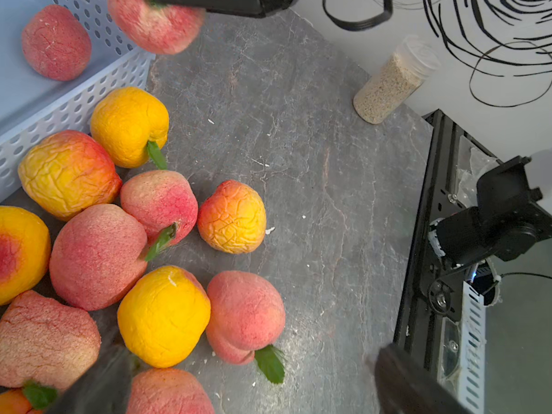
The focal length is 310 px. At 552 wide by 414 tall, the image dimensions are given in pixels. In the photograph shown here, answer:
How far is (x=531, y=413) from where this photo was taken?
43.6 centimetres

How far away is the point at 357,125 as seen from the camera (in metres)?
0.523

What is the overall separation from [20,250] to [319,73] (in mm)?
484

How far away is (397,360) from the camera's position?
0.296ft

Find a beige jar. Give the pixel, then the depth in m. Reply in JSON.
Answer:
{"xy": [391, 82], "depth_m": 0.475}

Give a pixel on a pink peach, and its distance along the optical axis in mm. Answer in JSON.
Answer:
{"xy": [169, 413], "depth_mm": 195}

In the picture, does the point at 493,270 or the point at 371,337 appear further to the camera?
the point at 493,270

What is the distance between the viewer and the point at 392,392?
0.091m

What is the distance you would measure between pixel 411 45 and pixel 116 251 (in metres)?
0.470

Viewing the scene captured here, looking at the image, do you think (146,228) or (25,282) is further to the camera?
(146,228)

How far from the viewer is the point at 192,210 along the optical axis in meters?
0.276

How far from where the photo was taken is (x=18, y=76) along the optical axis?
292mm

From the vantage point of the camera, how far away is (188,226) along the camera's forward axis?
283 millimetres

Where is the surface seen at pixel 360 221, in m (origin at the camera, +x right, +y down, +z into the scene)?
(0.113, 0.017, 0.437)

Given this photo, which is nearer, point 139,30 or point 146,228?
point 139,30

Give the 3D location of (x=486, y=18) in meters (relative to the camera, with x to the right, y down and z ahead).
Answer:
(0.354, -0.301, 0.532)

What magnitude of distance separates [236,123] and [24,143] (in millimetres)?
239

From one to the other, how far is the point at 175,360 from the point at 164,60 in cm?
34.2

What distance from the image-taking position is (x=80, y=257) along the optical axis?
20.3 centimetres
